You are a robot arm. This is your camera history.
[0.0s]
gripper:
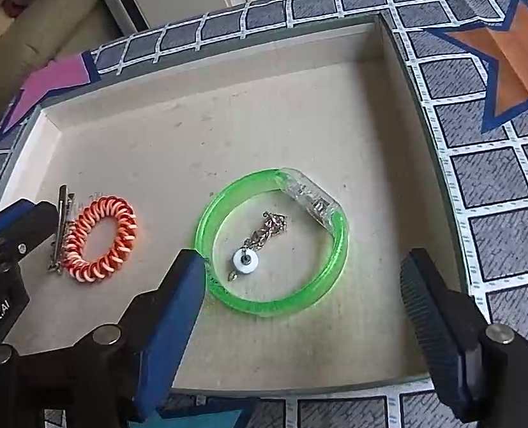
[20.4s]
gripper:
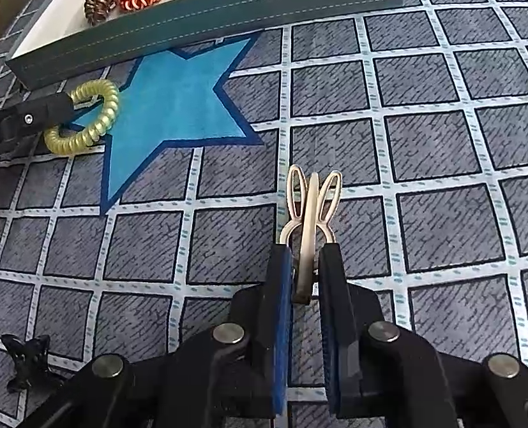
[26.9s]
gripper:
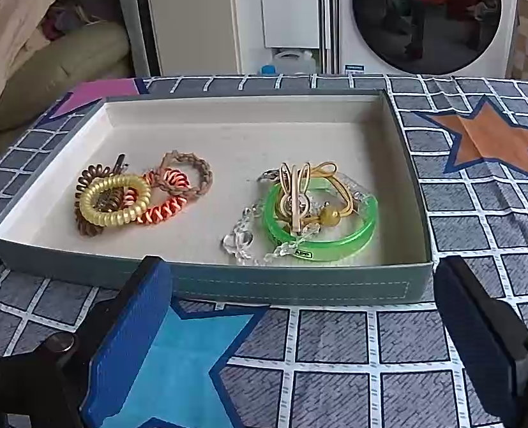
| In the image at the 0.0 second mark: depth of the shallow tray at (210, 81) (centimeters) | 27.1 |
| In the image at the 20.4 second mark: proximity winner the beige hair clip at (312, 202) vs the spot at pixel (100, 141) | beige hair clip at (312, 202) |
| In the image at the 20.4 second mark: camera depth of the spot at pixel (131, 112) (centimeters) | 21.7 |
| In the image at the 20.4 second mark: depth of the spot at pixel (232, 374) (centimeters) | 7.5 |
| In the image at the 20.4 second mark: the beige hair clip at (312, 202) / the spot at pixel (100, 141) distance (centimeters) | 14.2 |
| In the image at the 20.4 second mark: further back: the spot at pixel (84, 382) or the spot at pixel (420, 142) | spot at pixel (420, 142) |
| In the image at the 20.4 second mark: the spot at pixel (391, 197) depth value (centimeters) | 15.1 |
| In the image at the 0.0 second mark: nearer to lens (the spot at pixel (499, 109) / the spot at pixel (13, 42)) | spot at pixel (499, 109) |
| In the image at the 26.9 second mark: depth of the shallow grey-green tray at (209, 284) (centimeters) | 21.5 |
